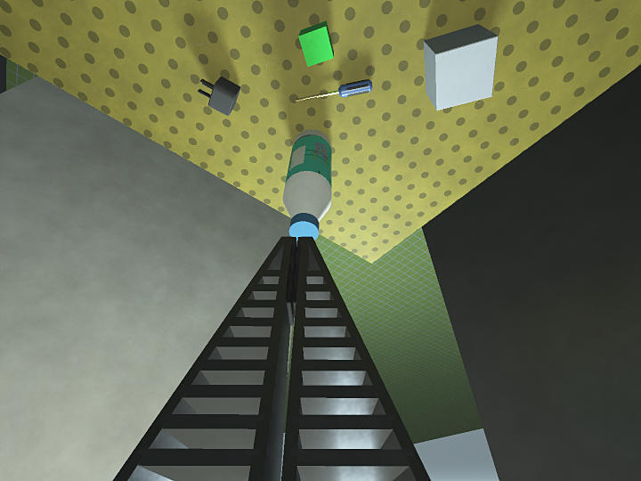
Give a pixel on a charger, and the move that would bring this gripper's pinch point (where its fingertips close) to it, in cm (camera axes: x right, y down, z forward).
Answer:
(222, 94), offset (-10.3, -17.1, 21.4)

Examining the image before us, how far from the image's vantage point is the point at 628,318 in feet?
1.47

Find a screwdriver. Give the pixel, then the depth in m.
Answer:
[345,90], 0.364 m

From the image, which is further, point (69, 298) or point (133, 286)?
point (133, 286)

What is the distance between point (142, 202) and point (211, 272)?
22.9cm

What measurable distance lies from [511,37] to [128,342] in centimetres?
71.0

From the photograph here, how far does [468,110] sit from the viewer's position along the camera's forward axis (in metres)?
0.39

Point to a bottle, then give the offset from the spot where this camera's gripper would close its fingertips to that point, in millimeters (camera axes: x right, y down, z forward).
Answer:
(308, 183), offset (-3, -65, 188)

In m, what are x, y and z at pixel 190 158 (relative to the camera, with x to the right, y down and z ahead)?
(-0.190, -0.121, 0.449)

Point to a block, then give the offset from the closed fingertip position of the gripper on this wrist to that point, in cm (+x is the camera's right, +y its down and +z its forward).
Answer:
[316,44], offset (0.6, -20.8, 18.0)

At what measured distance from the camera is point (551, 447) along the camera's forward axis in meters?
0.45

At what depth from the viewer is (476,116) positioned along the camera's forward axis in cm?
39.4

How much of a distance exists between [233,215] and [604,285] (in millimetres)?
819

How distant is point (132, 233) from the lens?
66.0cm

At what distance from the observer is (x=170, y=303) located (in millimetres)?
625

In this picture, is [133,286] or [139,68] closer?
[139,68]

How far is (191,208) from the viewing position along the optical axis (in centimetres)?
79.9

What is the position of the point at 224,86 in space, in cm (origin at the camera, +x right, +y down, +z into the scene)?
(-11.0, -17.7, 35.2)

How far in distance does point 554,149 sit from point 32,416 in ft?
3.42

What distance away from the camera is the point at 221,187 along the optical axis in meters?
0.91

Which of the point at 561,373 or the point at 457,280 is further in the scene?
the point at 457,280
